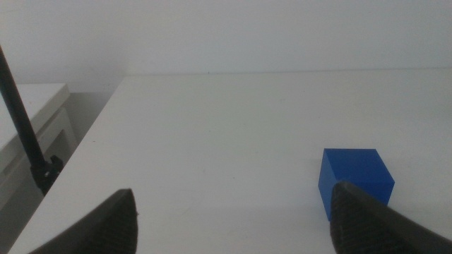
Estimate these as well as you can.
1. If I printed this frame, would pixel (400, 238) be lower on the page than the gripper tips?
yes
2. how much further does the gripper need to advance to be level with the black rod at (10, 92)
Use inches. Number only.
11.5
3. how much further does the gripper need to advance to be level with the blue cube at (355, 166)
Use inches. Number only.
6.5
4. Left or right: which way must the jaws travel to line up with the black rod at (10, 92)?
left
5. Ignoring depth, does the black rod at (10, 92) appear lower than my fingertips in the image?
no
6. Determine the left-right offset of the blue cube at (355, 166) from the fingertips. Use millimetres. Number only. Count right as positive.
117
